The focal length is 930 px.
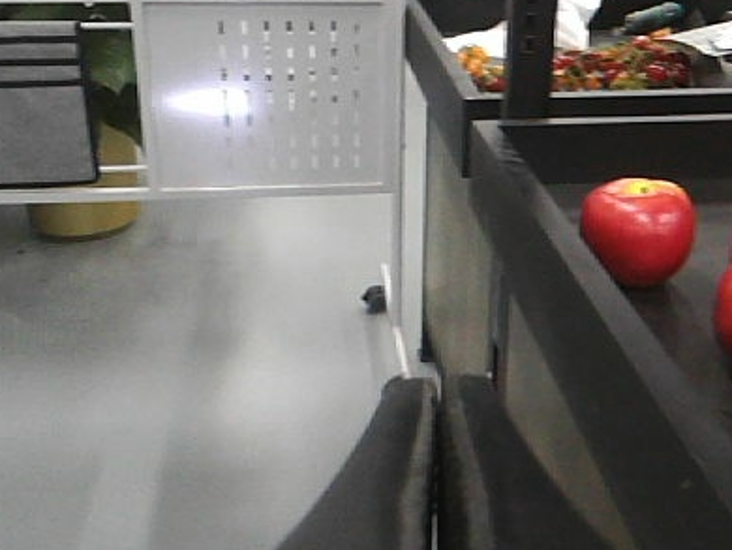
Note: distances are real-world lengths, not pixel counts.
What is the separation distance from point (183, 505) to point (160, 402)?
0.967 feet

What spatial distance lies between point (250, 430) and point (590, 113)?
0.881 metres

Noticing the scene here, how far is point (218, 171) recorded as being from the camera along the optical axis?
1.603 metres

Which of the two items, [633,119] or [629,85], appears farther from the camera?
[629,85]

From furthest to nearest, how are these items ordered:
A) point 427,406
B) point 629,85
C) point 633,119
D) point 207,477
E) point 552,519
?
point 207,477 > point 629,85 > point 633,119 > point 427,406 > point 552,519

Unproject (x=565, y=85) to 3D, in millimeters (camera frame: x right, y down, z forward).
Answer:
(295, -280, 1344)

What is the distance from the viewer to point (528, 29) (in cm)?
83.9

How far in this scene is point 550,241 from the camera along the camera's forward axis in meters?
0.641

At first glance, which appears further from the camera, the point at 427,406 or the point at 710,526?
the point at 710,526

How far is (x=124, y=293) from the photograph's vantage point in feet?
6.999

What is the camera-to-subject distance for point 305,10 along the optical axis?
1.498 meters

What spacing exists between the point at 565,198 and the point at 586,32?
91.7 cm

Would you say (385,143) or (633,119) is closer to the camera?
(633,119)

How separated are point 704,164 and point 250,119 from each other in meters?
0.807

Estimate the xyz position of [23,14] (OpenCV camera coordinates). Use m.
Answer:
(-0.622, -0.478, 1.728)

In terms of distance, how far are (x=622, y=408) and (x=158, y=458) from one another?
4.011 feet

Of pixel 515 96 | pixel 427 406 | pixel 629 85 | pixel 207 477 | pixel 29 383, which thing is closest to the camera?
pixel 427 406

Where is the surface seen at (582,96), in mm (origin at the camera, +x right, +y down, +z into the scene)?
(258, -212, 1082)

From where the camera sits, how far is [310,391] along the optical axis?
1.781 meters

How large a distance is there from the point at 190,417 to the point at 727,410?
1251 millimetres

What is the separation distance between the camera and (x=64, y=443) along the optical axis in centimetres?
165.4

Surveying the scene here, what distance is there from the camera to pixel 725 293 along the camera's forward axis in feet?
2.033

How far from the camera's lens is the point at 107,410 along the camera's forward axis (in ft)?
5.713
